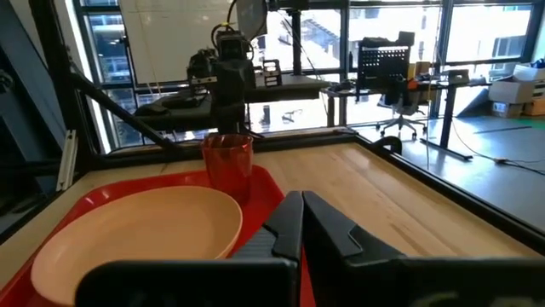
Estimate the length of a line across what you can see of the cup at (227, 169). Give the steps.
Physical span ≈ 7.7 cm
Opposite edges: (207, 169), (251, 169)
Apparent span = 251 − 207 = 44 px
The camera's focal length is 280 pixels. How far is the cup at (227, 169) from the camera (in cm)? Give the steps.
Depth = focal length × physical span ÷ apparent span = 280 × 7.7 ÷ 44 = 49.0 cm
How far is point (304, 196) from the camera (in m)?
0.100
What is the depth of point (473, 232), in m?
0.397
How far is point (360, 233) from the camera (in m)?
0.071
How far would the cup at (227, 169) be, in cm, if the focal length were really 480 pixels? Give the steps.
Depth = focal length × physical span ÷ apparent span = 480 × 7.7 ÷ 44 = 84.0 cm
